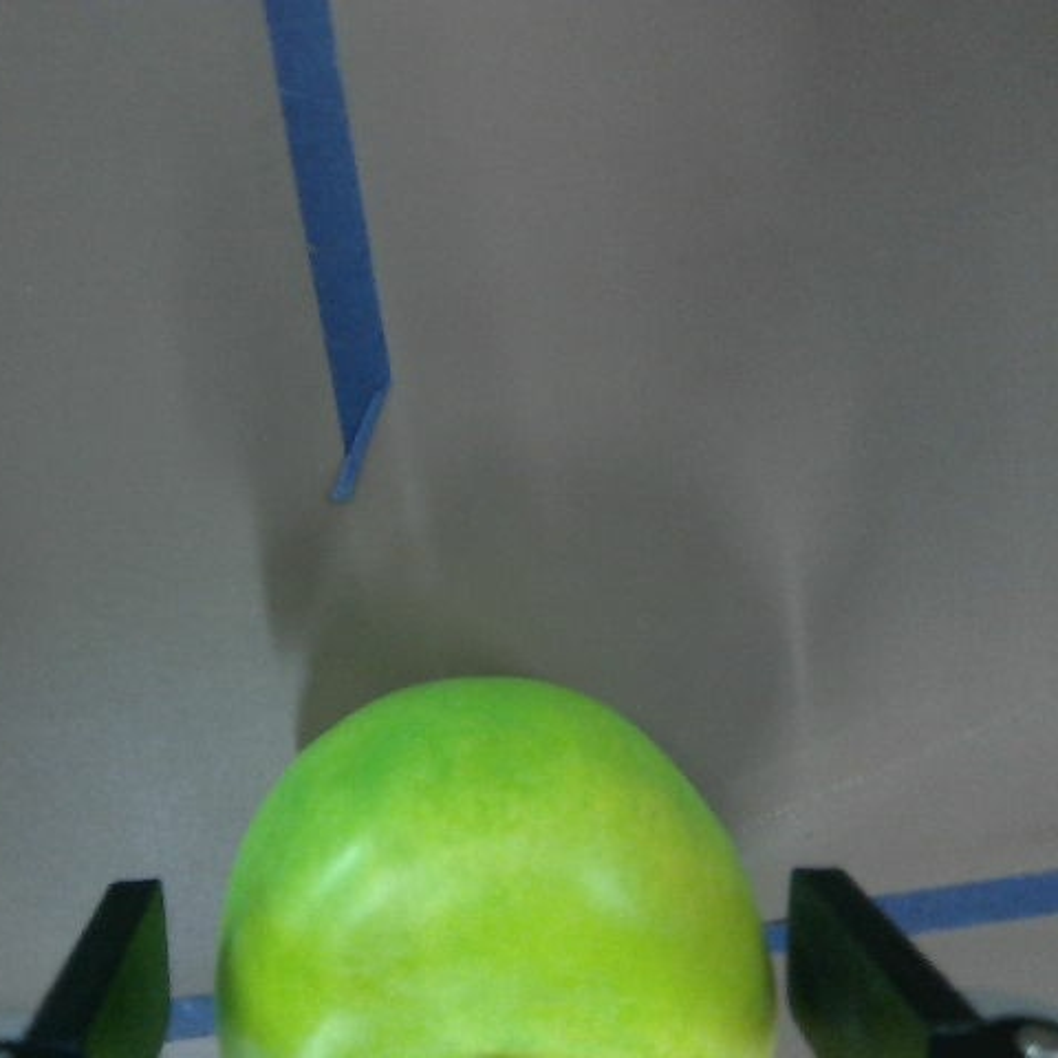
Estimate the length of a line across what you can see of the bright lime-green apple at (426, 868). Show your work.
Real size ≈ 7.7 cm
Edges: (234, 868), (741, 868)
Size in pixels = 741 − 234 = 507 px
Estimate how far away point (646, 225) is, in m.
0.160
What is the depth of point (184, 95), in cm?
15.6
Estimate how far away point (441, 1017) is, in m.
0.137
